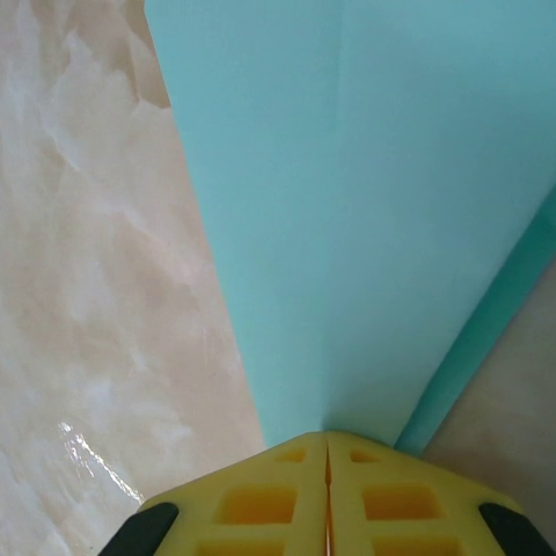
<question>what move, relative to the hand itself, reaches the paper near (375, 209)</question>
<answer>Right 0.3 inches, then up 2.0 inches, then forward 0.3 inches</answer>
